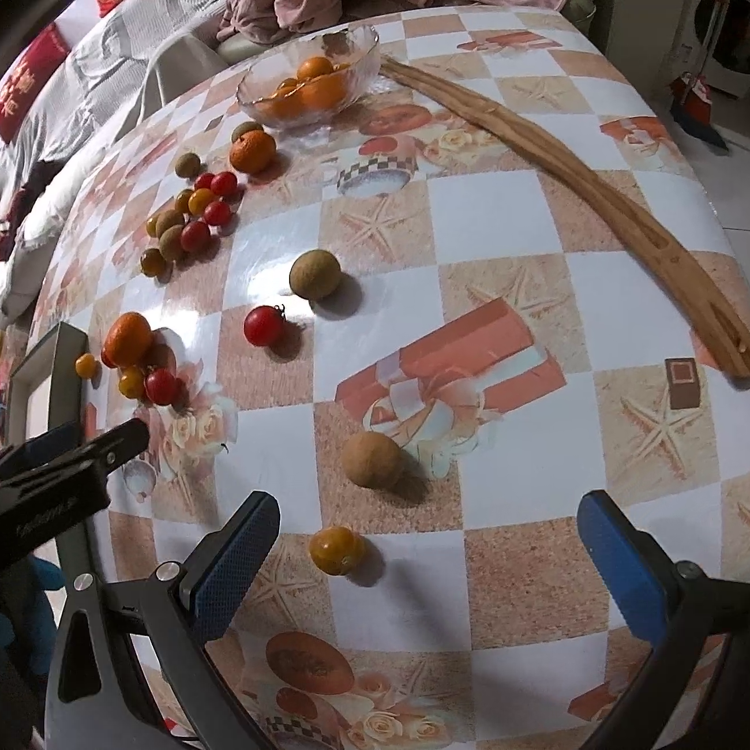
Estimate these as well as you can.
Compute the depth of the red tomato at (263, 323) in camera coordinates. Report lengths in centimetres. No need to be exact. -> 16 centimetres.
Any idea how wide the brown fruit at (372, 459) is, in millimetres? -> 25 millimetres.
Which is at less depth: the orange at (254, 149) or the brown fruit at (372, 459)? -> The brown fruit.
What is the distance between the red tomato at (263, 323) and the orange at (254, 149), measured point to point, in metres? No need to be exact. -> 0.15 metres.
